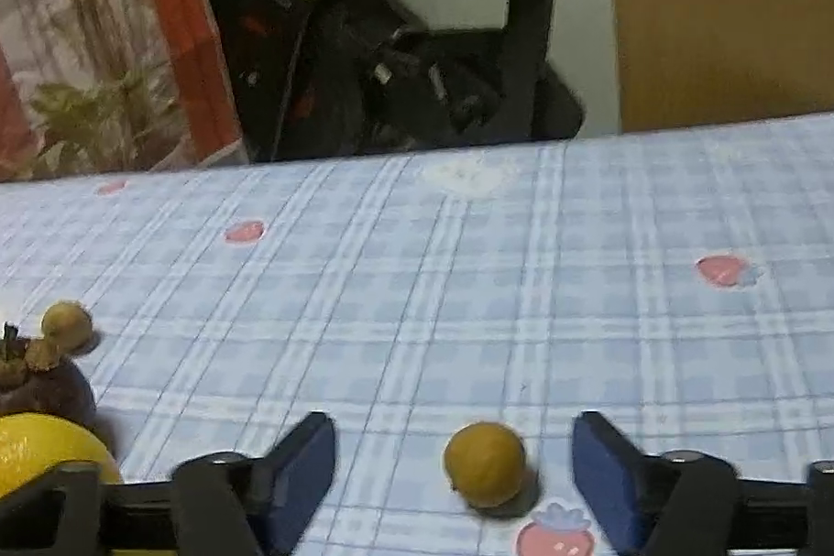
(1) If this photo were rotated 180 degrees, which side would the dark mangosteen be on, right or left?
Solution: Right.
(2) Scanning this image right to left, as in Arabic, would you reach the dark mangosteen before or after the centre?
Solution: After.
